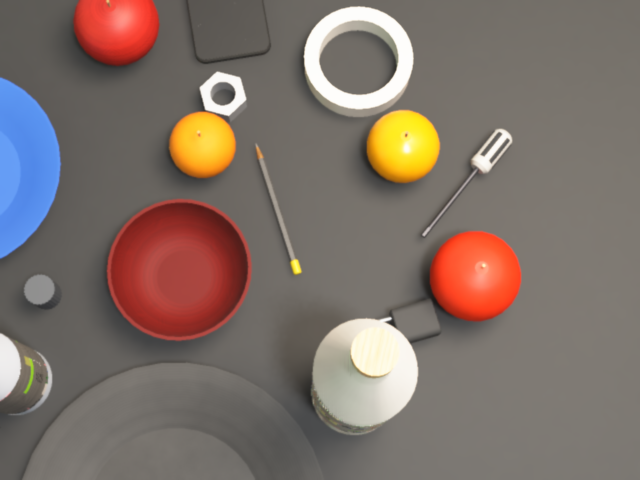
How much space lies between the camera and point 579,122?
1.013 meters

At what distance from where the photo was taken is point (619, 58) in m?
1.028

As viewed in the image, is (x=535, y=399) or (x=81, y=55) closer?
(x=535, y=399)

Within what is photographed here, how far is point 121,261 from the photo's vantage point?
3.122 ft

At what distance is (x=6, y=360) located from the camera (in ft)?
2.694

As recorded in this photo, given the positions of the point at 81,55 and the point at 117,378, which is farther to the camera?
the point at 81,55

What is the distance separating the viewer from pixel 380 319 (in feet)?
3.131

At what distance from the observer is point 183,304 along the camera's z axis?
0.965 m

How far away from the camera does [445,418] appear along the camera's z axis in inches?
37.38

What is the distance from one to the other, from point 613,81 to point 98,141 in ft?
1.623

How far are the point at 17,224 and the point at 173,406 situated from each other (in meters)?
0.219

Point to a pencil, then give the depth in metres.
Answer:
(278, 213), 0.982 metres

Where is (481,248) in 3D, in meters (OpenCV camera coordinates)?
(0.138, 0.007, 0.912)

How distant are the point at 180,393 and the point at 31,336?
14.7 cm

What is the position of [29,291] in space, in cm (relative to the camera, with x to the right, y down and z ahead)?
(-25.7, 4.5, 94.0)

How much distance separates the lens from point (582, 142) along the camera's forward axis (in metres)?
1.009

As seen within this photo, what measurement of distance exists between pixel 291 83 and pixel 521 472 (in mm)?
417
